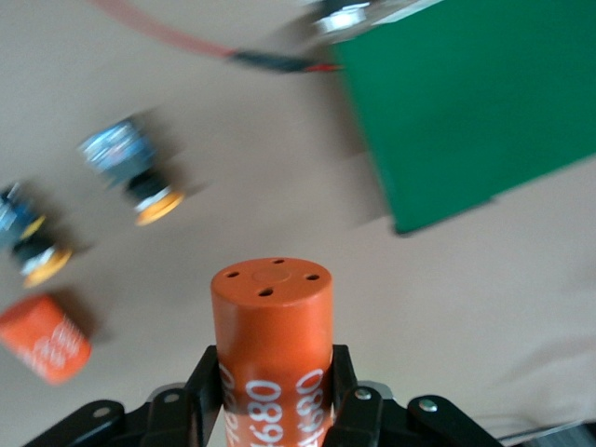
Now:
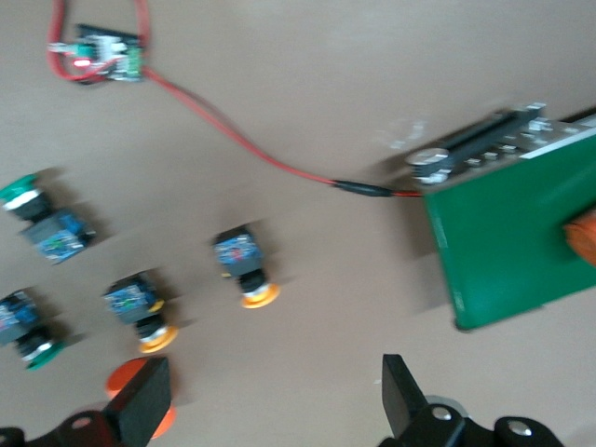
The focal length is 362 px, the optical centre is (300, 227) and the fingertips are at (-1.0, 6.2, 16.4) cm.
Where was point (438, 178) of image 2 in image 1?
[353, 17]
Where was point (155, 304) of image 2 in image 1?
[30, 226]
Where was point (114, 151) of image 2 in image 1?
out of view
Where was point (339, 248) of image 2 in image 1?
[254, 144]
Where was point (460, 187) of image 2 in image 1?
[382, 29]
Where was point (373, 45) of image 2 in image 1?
out of view
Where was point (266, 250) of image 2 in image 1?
[164, 151]
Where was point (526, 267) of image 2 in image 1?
[467, 146]
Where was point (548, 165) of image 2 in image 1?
out of view
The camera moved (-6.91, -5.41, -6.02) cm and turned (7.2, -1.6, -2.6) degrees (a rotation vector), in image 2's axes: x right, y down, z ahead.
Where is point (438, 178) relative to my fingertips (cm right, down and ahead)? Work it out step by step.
Same point in image 1: (353, 17)
Lens distortion: small
Without the rotation = (353, 17) rotated by (-7.2, 1.6, 2.6) degrees = (368, 76)
Parallax in y = 76 - 178 = -102 px
Pixels from centre = 76 - 227 = -151 px
Depth = (focal length * move down - pixels from centre * move ahead) / parallax = (362 * (-5.41) - (-151) * (-6.02)) / (-102) = (-1958.42 - 909.02) / (-102) = -2867.44 / (-102) = 28.1 cm
Right of the camera = (x - centre x) * depth / focal length = (438 - 300) * 28.1 / 362 = 10.7 cm
Down from the camera = (y - centre y) * depth / focal length = (178 - 227) * 28.1 / 362 = -3.8 cm
From the fingertips = (right, down, depth) - fingertips = (10.7, -3.8, 28.1) - (-1.0, 6.2, 16.4) = (11.7, -10.0, 11.7) cm
Would the fingertips close on that exact spot? no
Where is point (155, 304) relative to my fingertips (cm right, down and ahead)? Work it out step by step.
Same point in image 1: (30, 226)
Lens distortion: small
Without the rotation = (30, 226) rotated by (-7.2, 1.6, 2.6) degrees = (43, 259)
Parallax in x = 43 - 155 = -112 px
Pixels from centre = 43 - 300 = -257 px
Depth = (focal length * move right - pixels from centre * move ahead) / parallax = (362 * (-6.91) - (-257) * (-6.02)) / (-112) = (-2501.42 - 1547.14) / (-112) = -4048.56 / (-112) = 36.1 cm
Right of the camera: about -14.7 cm
Down from the camera: about 7.8 cm
From the fingertips = (right, down, depth) - fingertips = (-14.7, 7.8, 36.1) - (-1.0, 6.2, 16.4) = (-13.7, 1.6, 19.7) cm
Would the fingertips close on that exact spot? no
